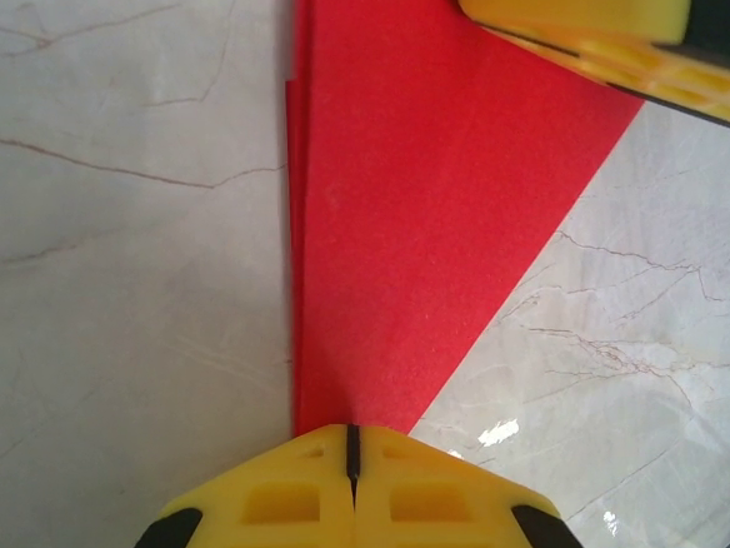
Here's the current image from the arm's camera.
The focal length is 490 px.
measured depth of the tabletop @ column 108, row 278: 7 centimetres
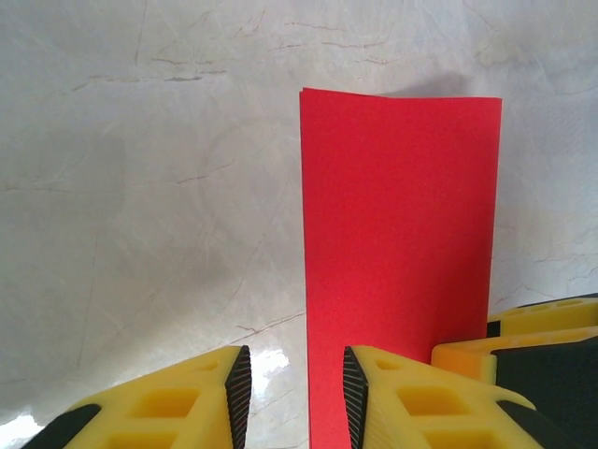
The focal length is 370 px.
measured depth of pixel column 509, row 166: 19 centimetres
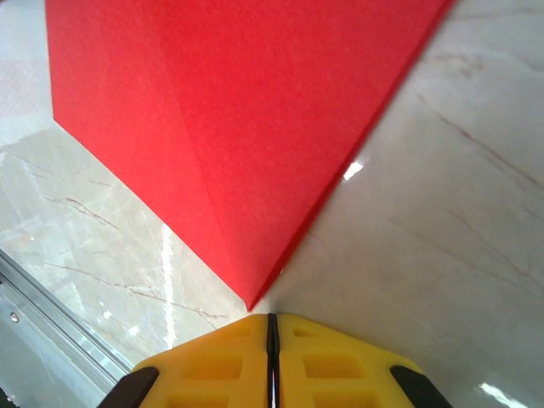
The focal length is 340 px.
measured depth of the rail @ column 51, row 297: 21 centimetres
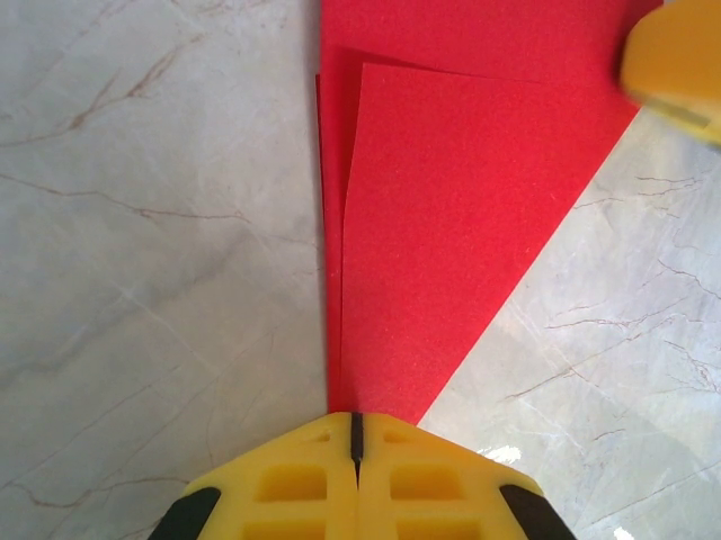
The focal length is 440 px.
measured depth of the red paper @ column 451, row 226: 9 centimetres
